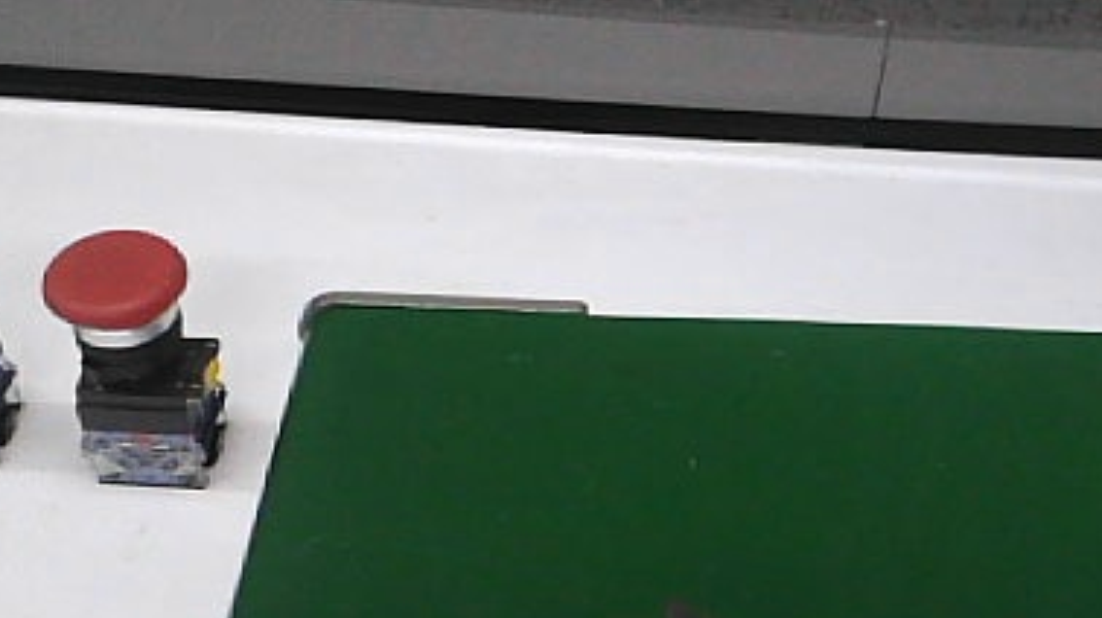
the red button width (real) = 3.7 cm.
